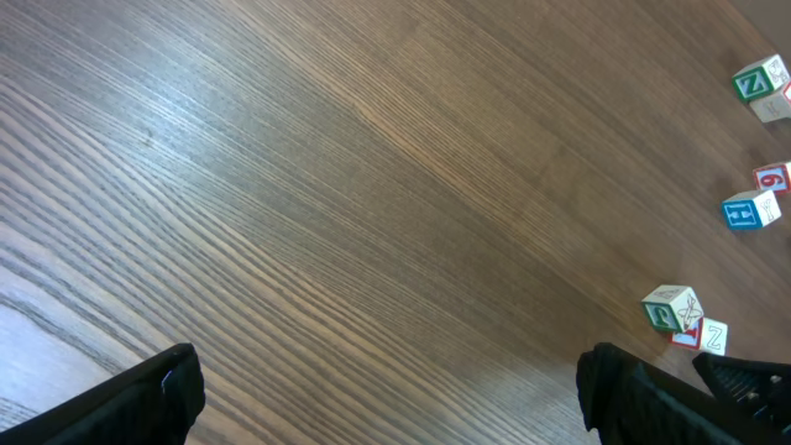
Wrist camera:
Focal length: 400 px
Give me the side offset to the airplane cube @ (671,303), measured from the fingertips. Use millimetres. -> From here, 238 millimetres to the right.
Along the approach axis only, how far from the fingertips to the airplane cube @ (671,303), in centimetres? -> About 21 centimetres along the axis.
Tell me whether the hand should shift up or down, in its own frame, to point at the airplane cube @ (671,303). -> The gripper should go down.
